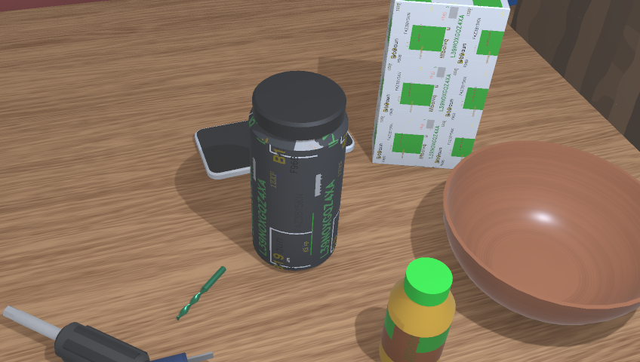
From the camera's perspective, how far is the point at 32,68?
72.4cm

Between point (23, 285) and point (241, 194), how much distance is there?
194 millimetres

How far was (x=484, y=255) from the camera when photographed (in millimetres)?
548

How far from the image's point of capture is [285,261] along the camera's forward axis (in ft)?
1.70

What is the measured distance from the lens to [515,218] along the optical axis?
0.58 m

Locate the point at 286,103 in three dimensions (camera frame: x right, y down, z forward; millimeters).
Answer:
(-23, -53, 444)

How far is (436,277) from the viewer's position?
0.42 metres

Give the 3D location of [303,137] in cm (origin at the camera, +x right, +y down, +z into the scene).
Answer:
(-1.1, -2.9, 43.5)

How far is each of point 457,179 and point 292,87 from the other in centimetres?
16.9

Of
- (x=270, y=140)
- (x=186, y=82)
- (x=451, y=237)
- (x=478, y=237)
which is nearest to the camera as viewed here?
(x=270, y=140)

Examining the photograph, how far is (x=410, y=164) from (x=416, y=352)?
23.4 centimetres

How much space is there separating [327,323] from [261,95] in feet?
0.59

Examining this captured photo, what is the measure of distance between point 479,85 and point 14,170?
1.407 feet

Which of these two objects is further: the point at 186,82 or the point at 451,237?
the point at 186,82

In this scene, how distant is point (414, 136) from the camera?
1.998 ft

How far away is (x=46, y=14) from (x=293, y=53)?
12.39 inches

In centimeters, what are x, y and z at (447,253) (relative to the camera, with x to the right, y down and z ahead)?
(10.9, 6.2, 55.5)

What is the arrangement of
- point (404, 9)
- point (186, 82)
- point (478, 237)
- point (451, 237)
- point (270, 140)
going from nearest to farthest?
point (270, 140), point (451, 237), point (404, 9), point (478, 237), point (186, 82)

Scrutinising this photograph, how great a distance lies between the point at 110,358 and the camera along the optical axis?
43.8cm

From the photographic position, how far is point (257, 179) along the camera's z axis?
1.562ft

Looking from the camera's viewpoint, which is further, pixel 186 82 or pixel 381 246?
pixel 186 82

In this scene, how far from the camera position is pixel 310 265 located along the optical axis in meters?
0.53
